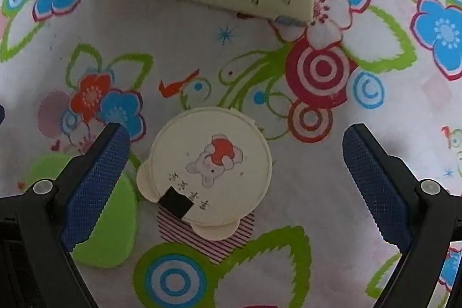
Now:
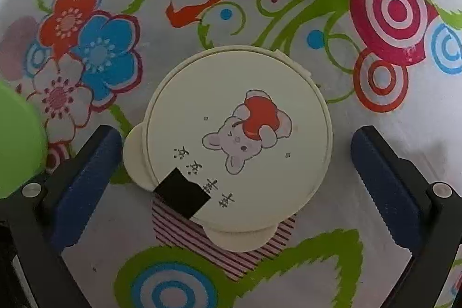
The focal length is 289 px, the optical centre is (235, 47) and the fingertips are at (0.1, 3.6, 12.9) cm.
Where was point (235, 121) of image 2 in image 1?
[206, 154]
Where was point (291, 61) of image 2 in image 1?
[241, 114]
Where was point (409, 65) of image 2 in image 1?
[333, 107]
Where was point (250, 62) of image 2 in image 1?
[214, 118]
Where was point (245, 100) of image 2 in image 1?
[211, 141]
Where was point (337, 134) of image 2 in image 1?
[277, 160]
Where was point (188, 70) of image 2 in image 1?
[175, 125]
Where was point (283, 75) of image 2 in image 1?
[236, 124]
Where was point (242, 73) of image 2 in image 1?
[209, 124]
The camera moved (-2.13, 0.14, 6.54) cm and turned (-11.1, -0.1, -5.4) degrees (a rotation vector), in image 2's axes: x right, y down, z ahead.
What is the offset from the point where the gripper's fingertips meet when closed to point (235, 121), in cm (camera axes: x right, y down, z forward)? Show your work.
Match in image 1: (206, 154)
Lens distortion: too large to triangulate
Estimated depth ≈ 10.7 cm
Right of the camera = (x - centre x) · depth / focal length = (235 - 235) · 10.7 / 289 = 0.0 cm
Down from the camera = (y - centre y) · depth / focal length = (121 - 47) · 10.7 / 289 = 2.7 cm
Offset = (right, down, depth) - fingertips = (0.0, 2.7, 10.7) - (0.1, 3.6, 12.9) = (-0.1, -0.9, -2.2) cm
Is that point where the fingertips would close? maybe
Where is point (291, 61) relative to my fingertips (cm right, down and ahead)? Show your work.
Match in image 1: (241, 114)
Lens distortion: small
With the camera's turn undone = (241, 114) rotated by (11.1, 0.1, 5.4) degrees = (238, 57)
Shift in x = 238 - 291 = -53 px
Pixels from centre = 238 - 235 = 3 px
Depth = (focal length · move right - pixels from centre · move ahead) / shift = (289 · (-2.13) - 3 · 6.54) / (-53) = (-615.57 - 19.62) / (-53) = -635.19 / (-53) = 12.0 cm
Right of the camera = (x - centre x) · depth / focal length = (291 - 235) · 12.0 / 289 = 2.3 cm
Down from the camera = (y - centre y) · depth / focal length = (61 - 47) · 12.0 / 289 = 0.6 cm
Offset = (right, down, depth) - fingertips = (2.3, 0.6, 12.0) - (0.1, 3.6, 12.9) = (2.2, -3.0, -0.9) cm
Is that point where the fingertips would close? no
